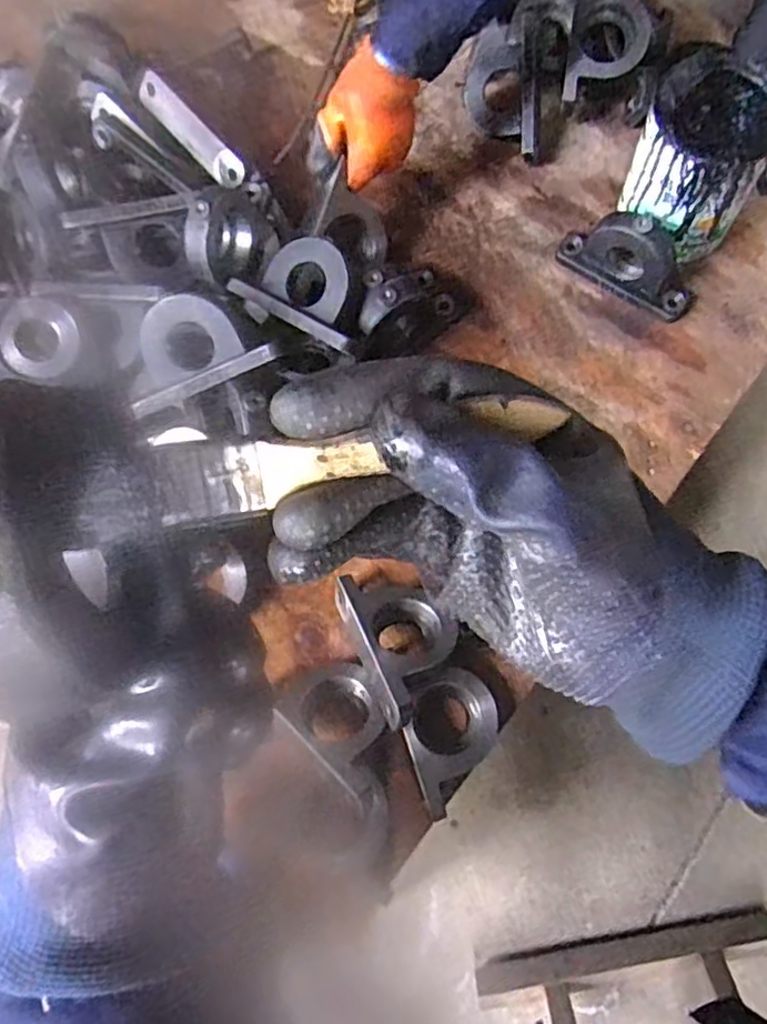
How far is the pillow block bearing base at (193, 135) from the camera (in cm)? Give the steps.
Endpoints: (140, 81), (243, 184)
True span: about 15.7 cm
Apparent span = sqrt((243 - 140)^2 + (184 - 81)^2) = 146 px
Focal length: about 690 px
Depth = focal length * true span / apparent span = 690 * 15.7 / 146 = 74.2 cm
